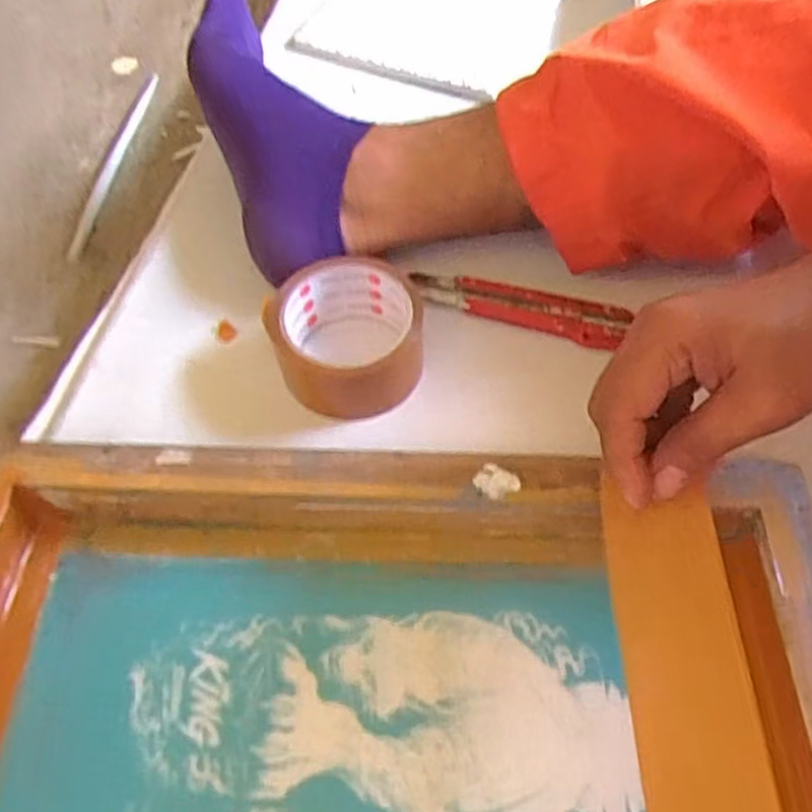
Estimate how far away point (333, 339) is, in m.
0.43
